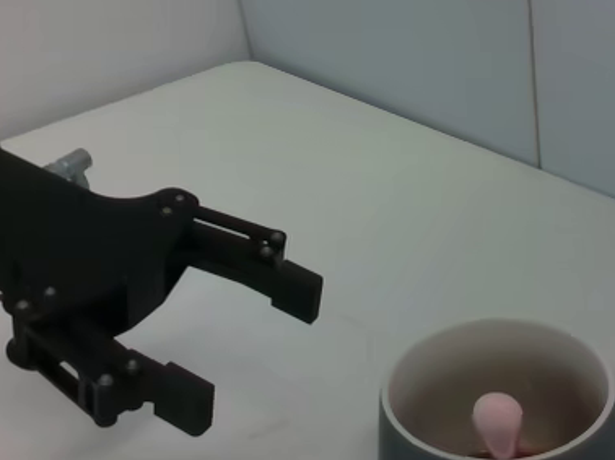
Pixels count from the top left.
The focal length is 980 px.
far object pixel (306, 416) vs pixel (308, 265): Pixel (308, 265)
camera range to pixel (296, 407): 473 millimeters
depth of pixel (183, 41): 903 millimeters
more remote of pixel (316, 169) and pixel (482, 213): Pixel (316, 169)
pixel (194, 327) depth estimate: 546 millimeters
estimated 3D distance, pixel (306, 416) to pixel (482, 213): 203 millimeters
est. distance pixel (308, 265) to pixel (194, 327): 80 millimeters
Distance (pixel (296, 407), pixel (316, 169)): 260 millimeters
